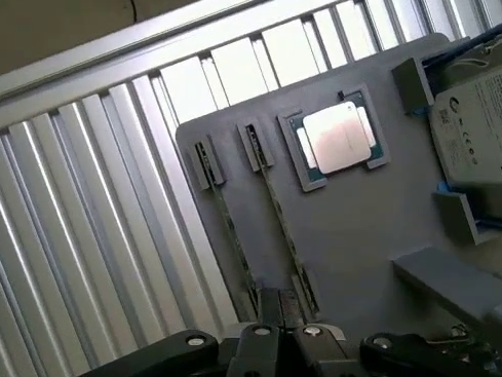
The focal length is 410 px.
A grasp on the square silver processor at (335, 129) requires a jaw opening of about 0.038 m.
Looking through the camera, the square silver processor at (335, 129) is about 0.275 m away.
